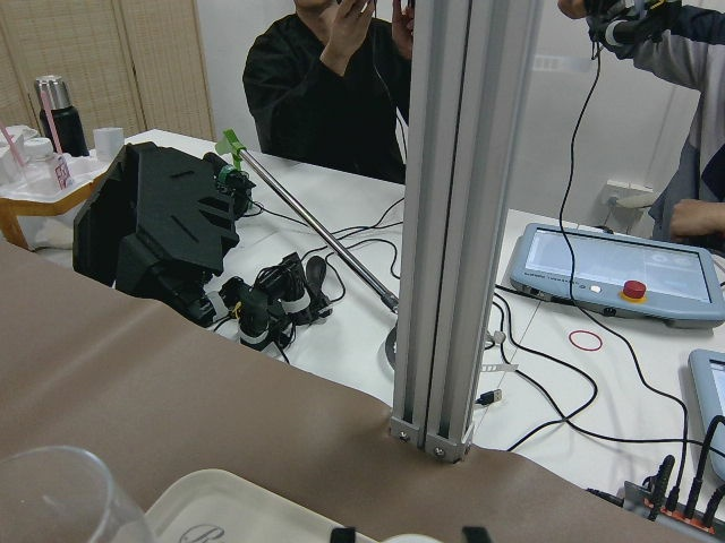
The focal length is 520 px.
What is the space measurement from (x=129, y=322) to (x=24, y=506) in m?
0.410

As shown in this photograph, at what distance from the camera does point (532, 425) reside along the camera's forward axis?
60.2cm

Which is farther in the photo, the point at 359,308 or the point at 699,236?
the point at 699,236

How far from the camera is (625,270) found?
826 mm

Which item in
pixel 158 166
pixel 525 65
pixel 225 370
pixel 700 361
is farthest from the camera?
pixel 158 166

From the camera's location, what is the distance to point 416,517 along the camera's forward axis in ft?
1.288

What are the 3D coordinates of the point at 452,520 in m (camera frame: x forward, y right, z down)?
(0.390, 0.066, 0.187)

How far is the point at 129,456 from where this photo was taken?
0.440m

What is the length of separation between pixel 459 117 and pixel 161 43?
2163 mm

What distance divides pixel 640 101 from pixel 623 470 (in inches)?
71.14

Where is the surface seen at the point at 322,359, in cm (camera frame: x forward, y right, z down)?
(69.2, -5.5, 11.8)

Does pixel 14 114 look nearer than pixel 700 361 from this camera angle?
No

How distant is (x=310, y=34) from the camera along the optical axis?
1.277m

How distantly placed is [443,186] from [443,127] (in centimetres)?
3.6

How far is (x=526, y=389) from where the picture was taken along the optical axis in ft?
2.133

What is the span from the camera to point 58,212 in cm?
85.7

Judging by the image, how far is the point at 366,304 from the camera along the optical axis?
801mm

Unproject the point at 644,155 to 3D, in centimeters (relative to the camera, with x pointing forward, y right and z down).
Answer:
(203.4, 108.9, -44.5)

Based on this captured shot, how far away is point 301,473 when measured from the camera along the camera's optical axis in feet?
1.394

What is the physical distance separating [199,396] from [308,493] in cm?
15.2

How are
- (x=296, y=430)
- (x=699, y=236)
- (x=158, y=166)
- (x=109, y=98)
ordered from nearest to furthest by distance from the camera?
(x=296, y=430)
(x=158, y=166)
(x=699, y=236)
(x=109, y=98)

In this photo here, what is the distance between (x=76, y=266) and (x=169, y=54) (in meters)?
1.748
